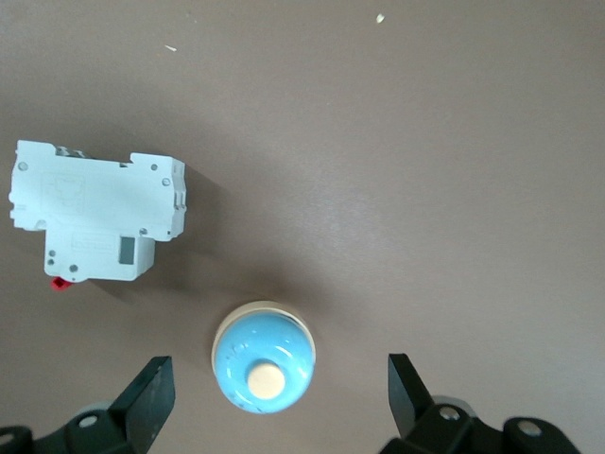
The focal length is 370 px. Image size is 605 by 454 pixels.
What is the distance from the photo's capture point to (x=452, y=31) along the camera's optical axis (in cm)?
23.1

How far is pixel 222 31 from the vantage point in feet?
0.697

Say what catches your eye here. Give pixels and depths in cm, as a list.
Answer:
- white circuit breaker [99,213]: 18.2 cm

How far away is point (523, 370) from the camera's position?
0.261 metres

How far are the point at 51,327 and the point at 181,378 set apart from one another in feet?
0.270

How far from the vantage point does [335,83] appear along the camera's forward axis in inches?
8.83

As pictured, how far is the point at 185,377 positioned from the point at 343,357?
0.336ft

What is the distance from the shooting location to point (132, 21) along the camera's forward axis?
0.675 ft

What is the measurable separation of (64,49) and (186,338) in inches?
7.12

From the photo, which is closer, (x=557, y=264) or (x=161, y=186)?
(x=161, y=186)

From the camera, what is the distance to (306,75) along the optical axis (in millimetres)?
221

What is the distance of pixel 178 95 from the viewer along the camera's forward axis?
0.213 metres

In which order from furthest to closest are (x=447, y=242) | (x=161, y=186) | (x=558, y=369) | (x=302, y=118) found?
(x=558, y=369) → (x=447, y=242) → (x=302, y=118) → (x=161, y=186)

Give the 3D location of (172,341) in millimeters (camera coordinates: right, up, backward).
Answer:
(-82, -71, -227)

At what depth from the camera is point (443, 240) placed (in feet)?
0.800

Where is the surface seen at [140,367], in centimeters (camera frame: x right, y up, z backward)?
(-10.2, -8.6, -22.6)

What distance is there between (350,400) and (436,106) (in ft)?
0.664

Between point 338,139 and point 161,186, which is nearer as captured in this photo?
point 161,186
